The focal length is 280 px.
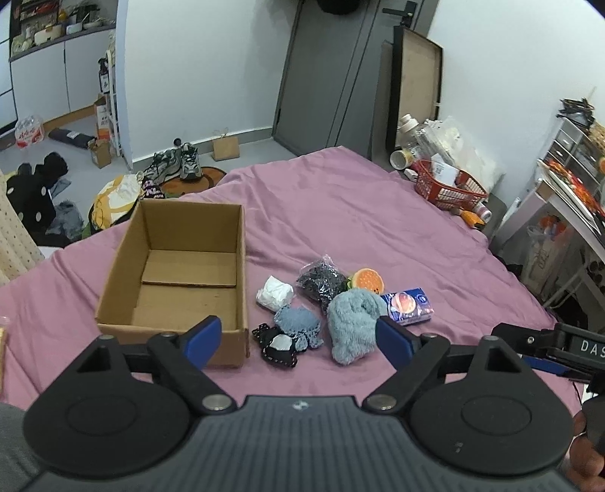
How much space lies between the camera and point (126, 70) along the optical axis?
79.8cm

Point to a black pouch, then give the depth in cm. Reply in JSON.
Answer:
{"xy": [278, 348], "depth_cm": 29.9}

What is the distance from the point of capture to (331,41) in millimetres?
1050

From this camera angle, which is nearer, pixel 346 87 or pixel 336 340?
pixel 336 340

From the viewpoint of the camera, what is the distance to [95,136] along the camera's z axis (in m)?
1.325

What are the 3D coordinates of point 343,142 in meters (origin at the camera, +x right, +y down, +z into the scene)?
(0.216, -0.536, 1.284)

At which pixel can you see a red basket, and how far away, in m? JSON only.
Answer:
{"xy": [446, 187], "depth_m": 0.579}

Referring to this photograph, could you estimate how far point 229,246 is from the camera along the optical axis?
394 mm

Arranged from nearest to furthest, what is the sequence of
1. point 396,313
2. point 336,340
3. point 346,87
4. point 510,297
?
point 336,340 < point 396,313 < point 510,297 < point 346,87

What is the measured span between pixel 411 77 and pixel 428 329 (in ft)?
2.522

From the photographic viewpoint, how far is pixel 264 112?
147.3 centimetres

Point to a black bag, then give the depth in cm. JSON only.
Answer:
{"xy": [321, 278], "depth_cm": 38.2}

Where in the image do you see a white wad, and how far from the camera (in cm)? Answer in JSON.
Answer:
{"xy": [274, 293], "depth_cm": 35.0}

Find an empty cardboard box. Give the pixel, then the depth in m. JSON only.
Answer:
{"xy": [178, 280], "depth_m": 0.345}

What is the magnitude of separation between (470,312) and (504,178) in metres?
0.693

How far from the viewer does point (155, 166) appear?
109.6cm

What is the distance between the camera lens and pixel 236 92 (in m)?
1.257

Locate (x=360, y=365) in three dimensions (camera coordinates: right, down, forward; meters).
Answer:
(0.073, 0.136, 0.312)

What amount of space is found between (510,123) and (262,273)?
950mm

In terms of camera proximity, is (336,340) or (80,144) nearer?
(336,340)

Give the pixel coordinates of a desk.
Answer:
(571,212)

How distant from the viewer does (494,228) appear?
67.5 cm

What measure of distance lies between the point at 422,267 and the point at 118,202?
37.77 inches
